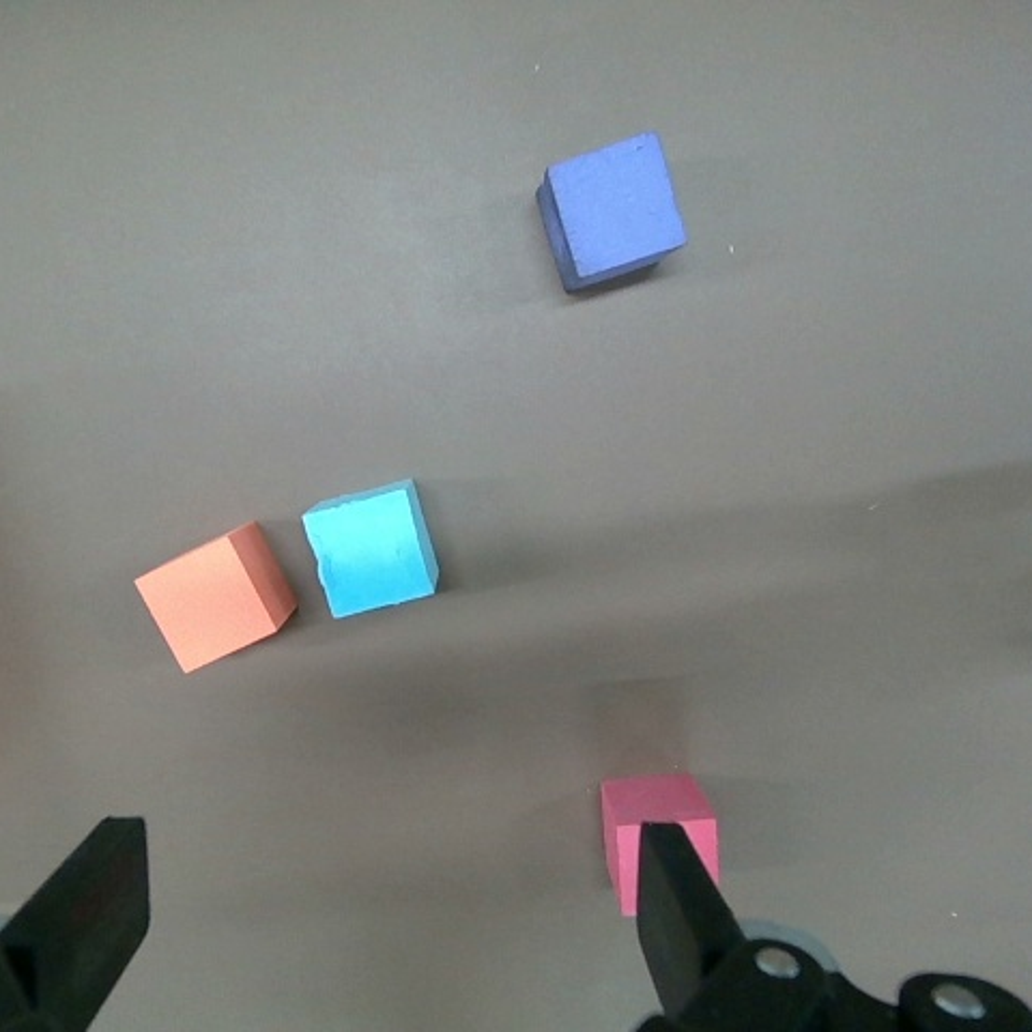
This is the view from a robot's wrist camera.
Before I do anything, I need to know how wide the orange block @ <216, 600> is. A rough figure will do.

Somewhere near 0.08m.

